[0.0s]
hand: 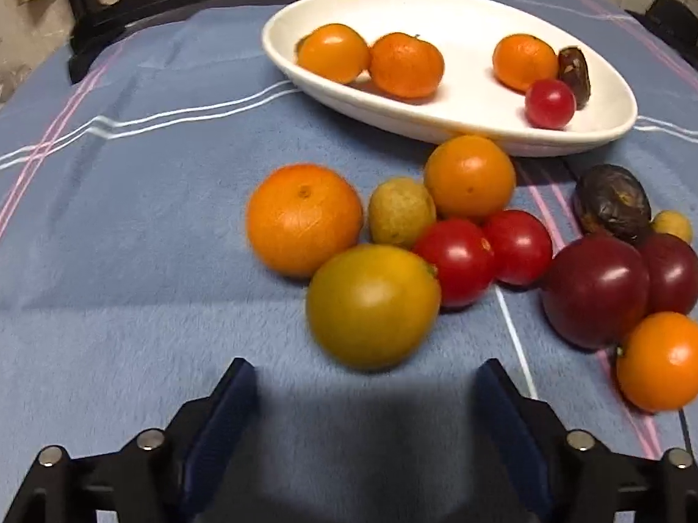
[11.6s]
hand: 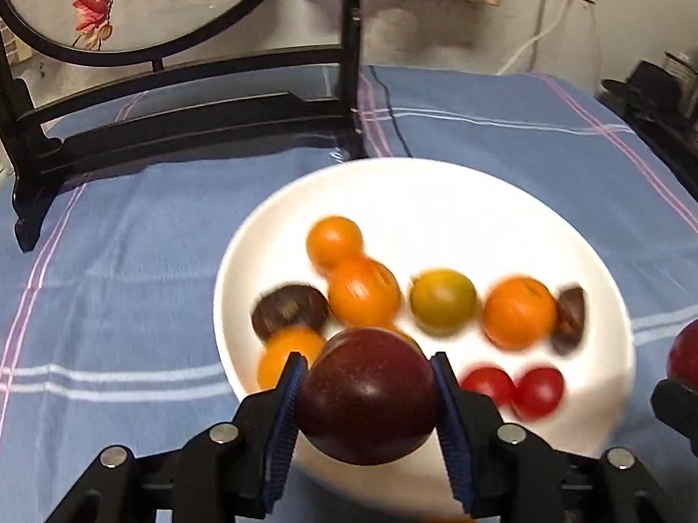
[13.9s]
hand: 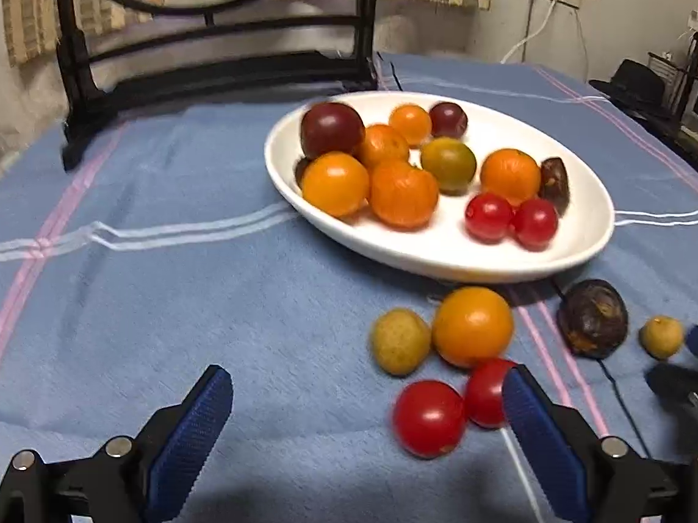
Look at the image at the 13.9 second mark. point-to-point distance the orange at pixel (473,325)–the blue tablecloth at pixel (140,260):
19.5 centimetres.
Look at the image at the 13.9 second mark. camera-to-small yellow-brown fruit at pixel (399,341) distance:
15.4 centimetres.
